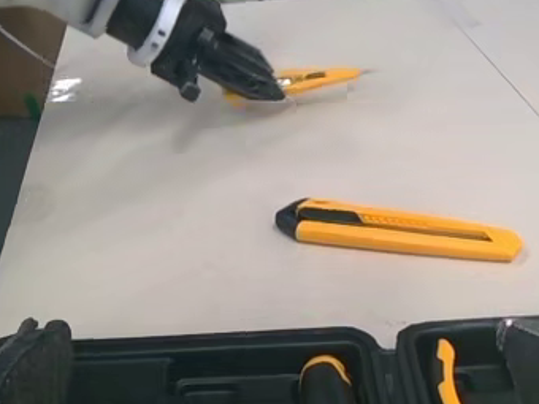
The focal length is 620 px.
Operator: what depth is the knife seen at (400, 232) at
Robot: 37.4cm.
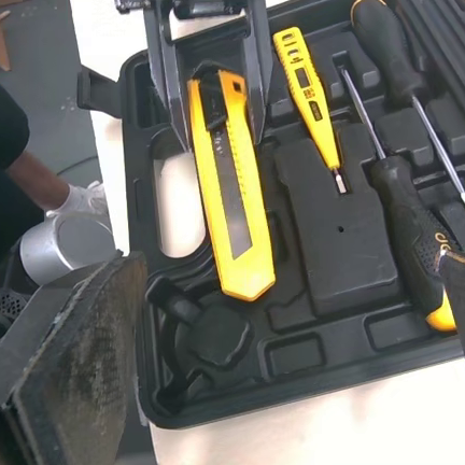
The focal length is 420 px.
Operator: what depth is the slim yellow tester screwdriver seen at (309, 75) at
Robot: 24.5cm.
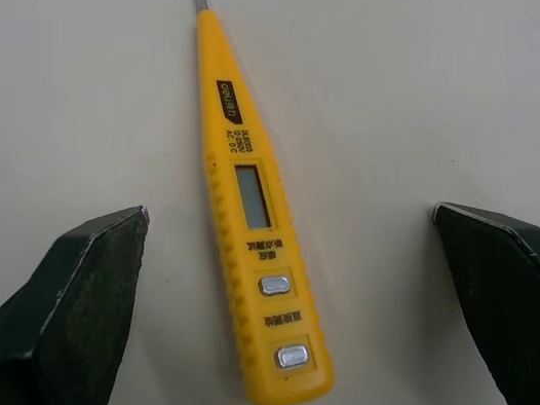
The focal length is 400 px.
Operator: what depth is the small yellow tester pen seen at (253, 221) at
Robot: 8.8cm.
